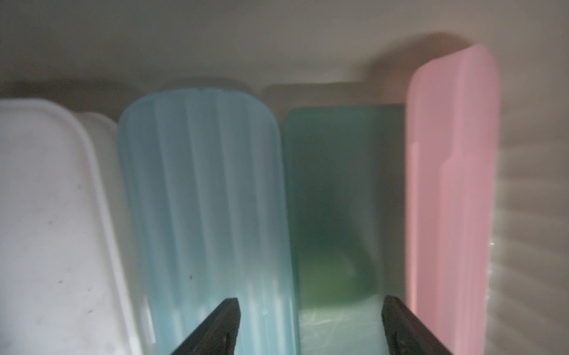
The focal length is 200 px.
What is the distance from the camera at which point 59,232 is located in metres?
0.09

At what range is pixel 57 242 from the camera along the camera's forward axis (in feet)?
0.29

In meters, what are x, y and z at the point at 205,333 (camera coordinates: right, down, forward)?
(-0.029, 0.048, 0.066)

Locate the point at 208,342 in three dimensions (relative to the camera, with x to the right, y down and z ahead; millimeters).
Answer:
(-27, 49, 65)

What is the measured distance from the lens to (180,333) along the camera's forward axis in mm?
117

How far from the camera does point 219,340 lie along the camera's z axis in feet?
0.24

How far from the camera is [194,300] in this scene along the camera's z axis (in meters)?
0.12

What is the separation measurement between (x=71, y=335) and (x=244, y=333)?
8.4 centimetres

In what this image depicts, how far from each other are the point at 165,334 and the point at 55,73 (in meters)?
0.15

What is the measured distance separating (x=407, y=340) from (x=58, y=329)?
15.4 cm

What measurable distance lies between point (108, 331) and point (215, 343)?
0.07 metres

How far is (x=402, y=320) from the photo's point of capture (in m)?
0.07

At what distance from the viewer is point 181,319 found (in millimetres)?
116

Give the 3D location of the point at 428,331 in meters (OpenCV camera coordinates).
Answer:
(0.046, 0.047, 0.066)

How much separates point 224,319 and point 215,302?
47 millimetres

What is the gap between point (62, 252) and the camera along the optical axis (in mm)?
89

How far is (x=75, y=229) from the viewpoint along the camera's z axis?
89mm
